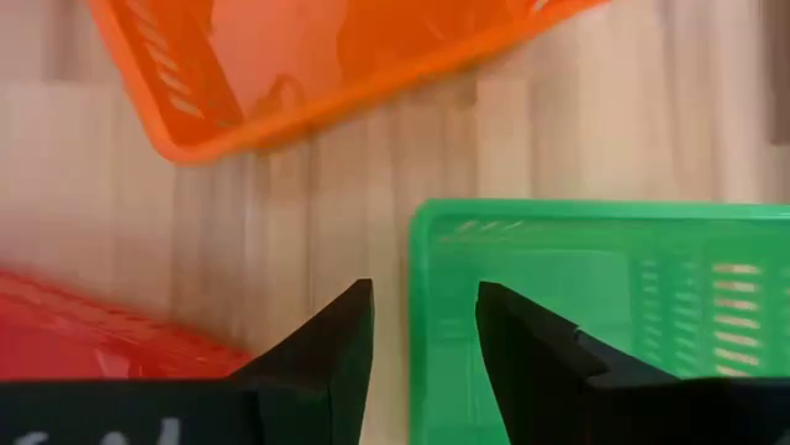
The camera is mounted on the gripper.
For moving the red basket seen at (72, 338) to the orange basket seen at (248, 69), state the direction in the image: up or down.
(A) up
(B) down
(A)
Horizontally in the image, which side of the gripper is the green basket seen at (664, 273) on?
(A) right
(B) left
(A)
To land on the orange basket seen at (248, 69), should the green basket seen at (664, 273) move up or down on screen?
(A) up
(B) down
(A)
Which way do we move the red basket seen at (72, 338) to line it up with the gripper, right or left in the photo?
(A) right
(B) left
(A)
Which way along the image's horizontal axis does the orange basket seen at (248, 69) need to go to meet the red basket seen at (72, 338)? Select left or right.
(A) left
(B) right
(A)
